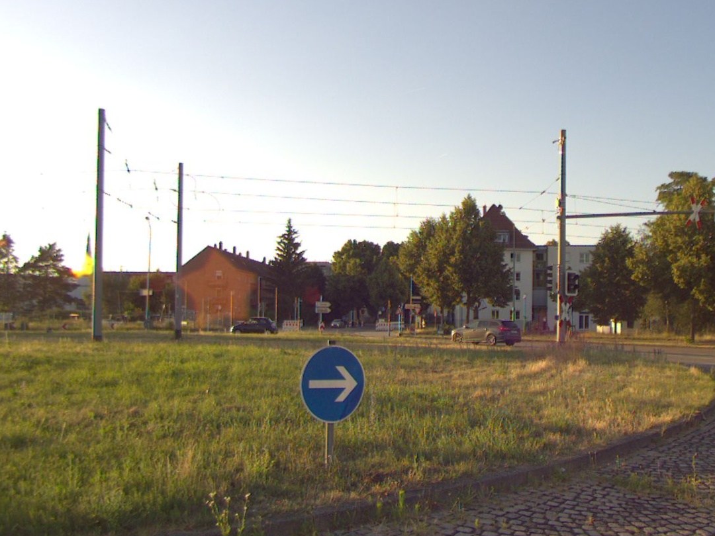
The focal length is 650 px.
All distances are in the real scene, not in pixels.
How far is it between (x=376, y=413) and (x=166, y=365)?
5147 millimetres

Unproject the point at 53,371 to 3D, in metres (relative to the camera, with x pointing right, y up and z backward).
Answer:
(-4.81, -1.60, -10.72)

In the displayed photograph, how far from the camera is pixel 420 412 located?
293 inches

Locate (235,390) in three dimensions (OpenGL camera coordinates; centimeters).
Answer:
(-158, -156, -862)

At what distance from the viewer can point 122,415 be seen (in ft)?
22.4

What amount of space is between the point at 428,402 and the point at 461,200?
5205cm

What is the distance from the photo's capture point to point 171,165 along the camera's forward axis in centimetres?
3355

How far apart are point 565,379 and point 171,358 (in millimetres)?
7228

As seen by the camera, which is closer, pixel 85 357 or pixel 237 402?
pixel 237 402

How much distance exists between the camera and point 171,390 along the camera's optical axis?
8758 millimetres

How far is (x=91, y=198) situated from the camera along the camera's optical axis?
82.5ft

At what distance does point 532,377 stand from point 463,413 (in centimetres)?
518

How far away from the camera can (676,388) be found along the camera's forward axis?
10.7 m

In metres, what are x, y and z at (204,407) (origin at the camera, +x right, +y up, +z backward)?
(-1.68, -1.49, -7.29)

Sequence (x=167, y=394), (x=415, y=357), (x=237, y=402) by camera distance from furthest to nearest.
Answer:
(x=415, y=357) > (x=167, y=394) > (x=237, y=402)

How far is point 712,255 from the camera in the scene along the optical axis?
43.9 metres

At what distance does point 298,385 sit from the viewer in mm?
5090

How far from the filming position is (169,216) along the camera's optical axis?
110 feet

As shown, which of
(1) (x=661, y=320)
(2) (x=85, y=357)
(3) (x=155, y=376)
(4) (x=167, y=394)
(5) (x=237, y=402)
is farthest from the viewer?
(1) (x=661, y=320)

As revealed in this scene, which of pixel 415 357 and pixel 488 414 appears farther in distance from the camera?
pixel 415 357

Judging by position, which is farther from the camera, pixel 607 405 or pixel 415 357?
pixel 415 357

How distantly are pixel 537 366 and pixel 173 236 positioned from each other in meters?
24.1

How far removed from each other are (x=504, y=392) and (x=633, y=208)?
20026 millimetres
